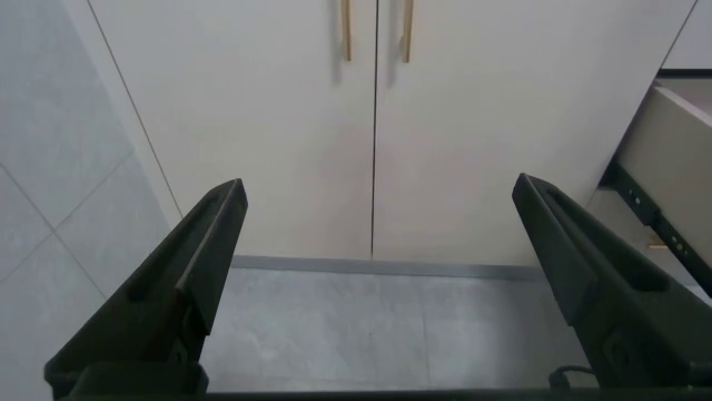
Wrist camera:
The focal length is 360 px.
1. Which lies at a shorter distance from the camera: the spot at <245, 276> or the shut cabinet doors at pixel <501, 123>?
shut cabinet doors at pixel <501, 123>
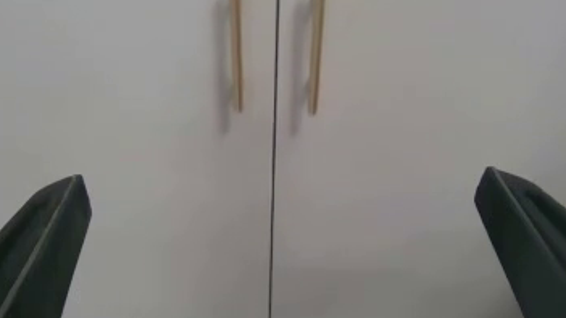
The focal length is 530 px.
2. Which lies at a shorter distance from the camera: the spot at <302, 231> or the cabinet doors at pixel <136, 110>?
cabinet doors at pixel <136, 110>
